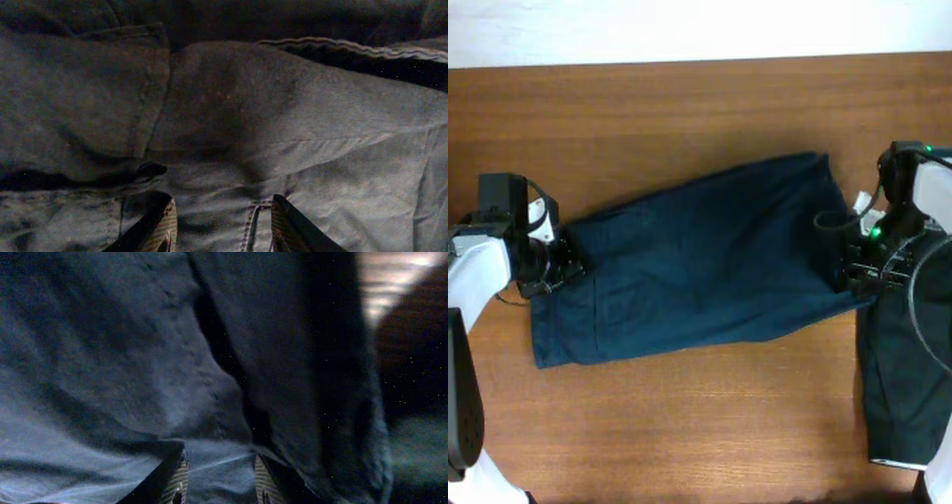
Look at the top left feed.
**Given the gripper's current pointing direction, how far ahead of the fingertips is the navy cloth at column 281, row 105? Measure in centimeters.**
Approximately 1.1 cm.

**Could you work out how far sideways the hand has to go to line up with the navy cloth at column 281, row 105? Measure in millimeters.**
Right by 22 mm.

